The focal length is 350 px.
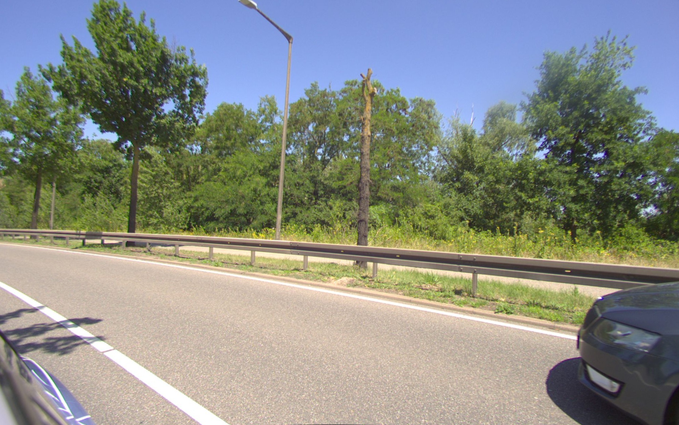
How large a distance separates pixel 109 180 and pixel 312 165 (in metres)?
32.3

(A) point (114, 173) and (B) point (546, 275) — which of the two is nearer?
(B) point (546, 275)

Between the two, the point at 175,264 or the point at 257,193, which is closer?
the point at 175,264

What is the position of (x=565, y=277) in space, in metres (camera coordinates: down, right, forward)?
(0.86, 3.12, 4.76)

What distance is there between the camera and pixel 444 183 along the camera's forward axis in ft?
88.8

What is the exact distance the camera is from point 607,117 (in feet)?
50.3

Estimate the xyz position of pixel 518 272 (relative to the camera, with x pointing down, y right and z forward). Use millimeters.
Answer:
(864, 2685, 5141)

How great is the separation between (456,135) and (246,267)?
79.6 feet

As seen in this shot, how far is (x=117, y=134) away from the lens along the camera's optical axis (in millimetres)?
14902

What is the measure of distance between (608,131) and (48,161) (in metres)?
30.5

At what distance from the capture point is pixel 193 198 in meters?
31.4

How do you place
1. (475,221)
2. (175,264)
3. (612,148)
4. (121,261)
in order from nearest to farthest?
(175,264) < (121,261) < (612,148) < (475,221)

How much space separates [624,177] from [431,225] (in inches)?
312

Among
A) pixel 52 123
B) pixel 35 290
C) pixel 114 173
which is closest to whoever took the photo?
pixel 35 290

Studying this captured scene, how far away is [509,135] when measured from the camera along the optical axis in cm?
2681

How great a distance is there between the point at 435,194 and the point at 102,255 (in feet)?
61.6

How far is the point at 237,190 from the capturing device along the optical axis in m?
24.1

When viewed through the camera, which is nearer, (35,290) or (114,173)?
(35,290)

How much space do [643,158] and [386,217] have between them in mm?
12537

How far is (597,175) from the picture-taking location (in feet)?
50.7

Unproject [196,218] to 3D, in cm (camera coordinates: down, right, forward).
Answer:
(66, -1269, 3248)

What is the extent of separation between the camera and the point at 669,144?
14.6 metres

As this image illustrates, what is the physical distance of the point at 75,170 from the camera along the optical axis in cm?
2162
